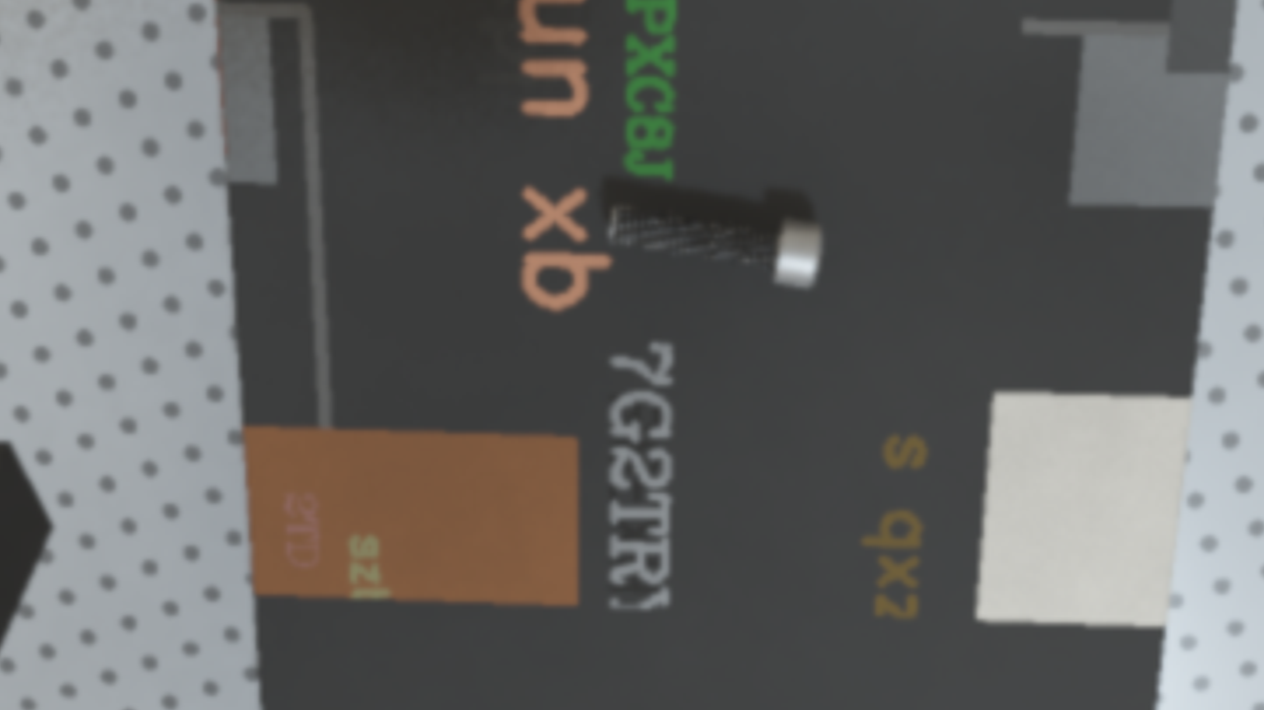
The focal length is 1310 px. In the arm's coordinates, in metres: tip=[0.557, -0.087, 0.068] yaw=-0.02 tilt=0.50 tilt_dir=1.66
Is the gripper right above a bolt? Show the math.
Bolt: at (726, 243)
Where the gripper would land: (709, 267)
Error right in the image ≈ 0.003 m
Error up in the image ≈ 0.005 m
Image right, in the arm's axes = (cos(yaw), sin(yaw)) = (cos(-0.02), sin(-0.02)) = (1.000, -0.020)
Image up, in the arm's axes = (-sin(yaw), cos(yaw)) = (0.020, 1.000)
Move = error right · image right + error up · image up = 0.003 · (1.000, -0.020) + 0.005 · (0.020, 1.000) = (0.003, 0.005) m
Goal = tip + move = (0.557, -0.087) + (0.003, 0.005) = (0.560, -0.082) m
Length of the move = √(0.003² + 0.005²) = 0.006 m
Lined up (within 0.02 m)? 0.006 < 0.02, so yes
